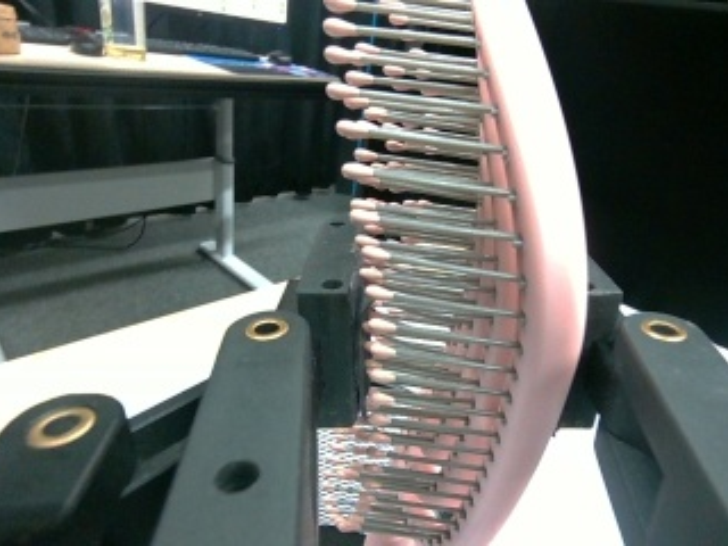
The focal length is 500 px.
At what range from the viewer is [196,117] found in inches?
74.88

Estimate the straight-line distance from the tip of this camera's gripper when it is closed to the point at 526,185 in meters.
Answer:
0.044

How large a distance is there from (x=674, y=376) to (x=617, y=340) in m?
0.012

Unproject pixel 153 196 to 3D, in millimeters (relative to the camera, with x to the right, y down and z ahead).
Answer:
(-691, -253, 1694)

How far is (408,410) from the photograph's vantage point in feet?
0.308

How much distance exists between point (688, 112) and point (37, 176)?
1664mm

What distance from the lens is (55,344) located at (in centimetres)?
138.8

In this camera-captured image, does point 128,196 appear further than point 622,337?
Yes

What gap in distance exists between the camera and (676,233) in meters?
1.015

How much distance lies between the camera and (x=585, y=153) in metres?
1.118

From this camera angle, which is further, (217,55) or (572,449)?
(217,55)

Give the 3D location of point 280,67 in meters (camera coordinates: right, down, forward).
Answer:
(-0.228, -0.575, 1.400)

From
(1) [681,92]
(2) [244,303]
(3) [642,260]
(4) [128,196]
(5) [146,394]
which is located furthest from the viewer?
(4) [128,196]

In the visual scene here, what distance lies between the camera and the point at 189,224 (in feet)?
7.130

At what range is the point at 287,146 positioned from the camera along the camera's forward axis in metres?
2.361

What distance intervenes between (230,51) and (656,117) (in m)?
1.231

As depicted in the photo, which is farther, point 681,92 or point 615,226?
point 615,226

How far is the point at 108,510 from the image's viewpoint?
0.198ft

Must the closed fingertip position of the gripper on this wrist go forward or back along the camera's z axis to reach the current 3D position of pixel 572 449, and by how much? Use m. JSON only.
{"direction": "forward", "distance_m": 0.204}

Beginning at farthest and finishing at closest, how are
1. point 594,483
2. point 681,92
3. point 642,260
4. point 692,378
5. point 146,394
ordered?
point 642,260 > point 681,92 > point 146,394 > point 594,483 > point 692,378

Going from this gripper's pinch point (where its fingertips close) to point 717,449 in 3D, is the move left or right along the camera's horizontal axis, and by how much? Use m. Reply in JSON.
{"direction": "right", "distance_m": 0.021}

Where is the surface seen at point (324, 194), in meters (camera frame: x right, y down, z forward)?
(-0.203, -0.415, 2.638)

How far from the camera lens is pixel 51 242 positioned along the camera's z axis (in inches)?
74.44

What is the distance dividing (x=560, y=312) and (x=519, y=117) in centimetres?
2.9

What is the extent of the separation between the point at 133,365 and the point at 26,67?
745 mm

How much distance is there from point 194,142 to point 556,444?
6.218 ft

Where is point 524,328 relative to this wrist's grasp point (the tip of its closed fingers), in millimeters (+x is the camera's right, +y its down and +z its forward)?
(6, 7, -35)
